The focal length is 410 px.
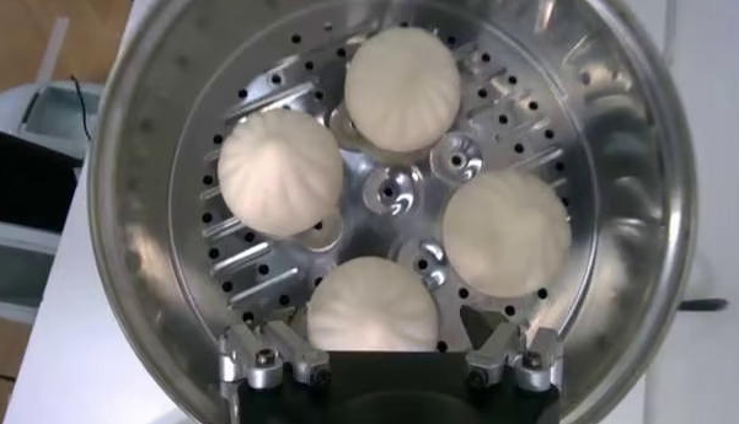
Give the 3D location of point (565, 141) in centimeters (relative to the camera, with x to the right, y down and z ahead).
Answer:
(12.9, -4.6, 27.0)

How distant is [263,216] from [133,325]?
0.08 m

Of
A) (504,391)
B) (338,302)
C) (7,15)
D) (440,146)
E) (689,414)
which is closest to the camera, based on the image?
(504,391)

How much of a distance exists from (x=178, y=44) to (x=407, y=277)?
182 mm

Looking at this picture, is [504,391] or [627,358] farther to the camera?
[627,358]

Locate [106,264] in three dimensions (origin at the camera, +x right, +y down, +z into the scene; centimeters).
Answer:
(-11.8, 2.4, 18.0)

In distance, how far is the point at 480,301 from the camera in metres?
0.26

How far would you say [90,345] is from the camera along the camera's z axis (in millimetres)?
379

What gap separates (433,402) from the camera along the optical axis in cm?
13.2

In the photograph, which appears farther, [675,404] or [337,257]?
[675,404]

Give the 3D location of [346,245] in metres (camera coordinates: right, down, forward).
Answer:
(-0.015, 0.021, 0.261)

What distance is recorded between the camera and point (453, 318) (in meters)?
0.26

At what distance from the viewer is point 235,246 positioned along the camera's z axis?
25.7 cm

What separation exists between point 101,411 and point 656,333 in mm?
441

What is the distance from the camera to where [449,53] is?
250mm

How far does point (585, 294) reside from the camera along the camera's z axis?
0.25 meters

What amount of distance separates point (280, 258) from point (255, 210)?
0.04 metres

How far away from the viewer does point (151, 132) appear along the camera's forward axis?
0.23m

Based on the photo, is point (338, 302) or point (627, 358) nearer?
point (627, 358)

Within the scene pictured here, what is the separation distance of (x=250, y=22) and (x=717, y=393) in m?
0.52

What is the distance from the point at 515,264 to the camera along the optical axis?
8.73 inches

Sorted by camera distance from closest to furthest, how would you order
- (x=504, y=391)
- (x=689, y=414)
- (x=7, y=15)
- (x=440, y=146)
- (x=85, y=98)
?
(x=504, y=391), (x=440, y=146), (x=689, y=414), (x=85, y=98), (x=7, y=15)

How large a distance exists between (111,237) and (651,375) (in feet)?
1.53
